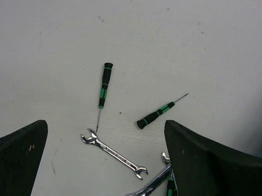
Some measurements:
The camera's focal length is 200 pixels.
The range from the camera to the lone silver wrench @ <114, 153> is 37.6 cm.
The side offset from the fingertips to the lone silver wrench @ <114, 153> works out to 0.9 cm right.
